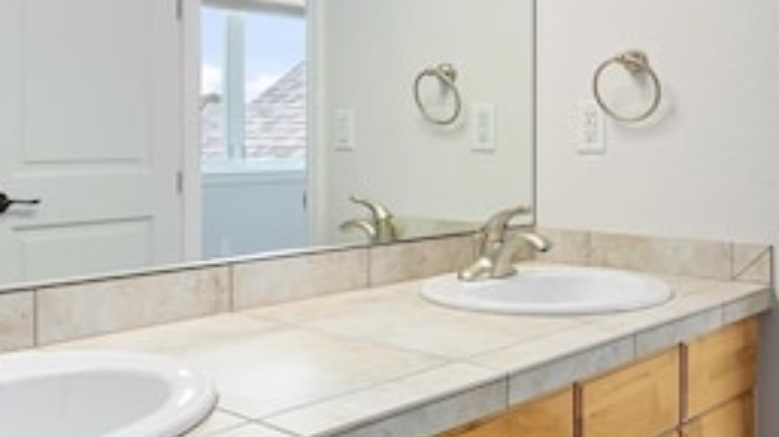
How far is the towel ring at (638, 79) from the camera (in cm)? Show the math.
Edge pixels: (628, 49), (628, 126)
True span ≈ 16.6 cm
Span in pixels = 126 - 49 = 77 px
Focal length ≈ 950 px
Depth = focal length * true span / span in pixels = 950 * 16.6 / 77 = 204.8 cm
